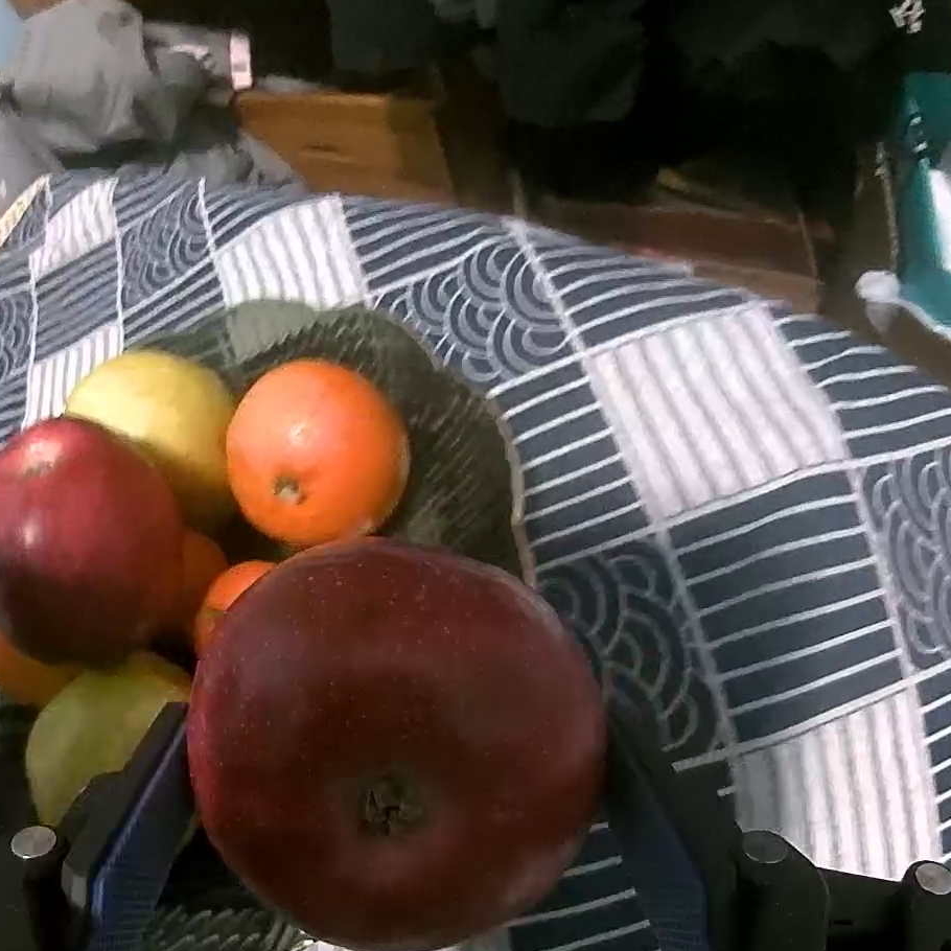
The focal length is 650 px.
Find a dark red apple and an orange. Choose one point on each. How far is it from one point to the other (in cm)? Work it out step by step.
Dark red apple: at (398, 721), depth: about 8.2 cm
Orange: at (317, 447), depth: about 19.6 cm
Offset in the image plane: about 5.9 cm
Depth offset = 19.6 - 8.2 = 11.4 cm
Distance = sqrt(offset in the image plane^2 + depth offset^2) = sqrt(5.9^2 + 11.4^2) = 12.8 cm
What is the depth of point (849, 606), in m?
0.166
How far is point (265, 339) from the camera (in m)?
0.243
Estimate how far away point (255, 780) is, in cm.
8.6
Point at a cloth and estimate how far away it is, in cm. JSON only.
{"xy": [868, 617], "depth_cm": 16.4}
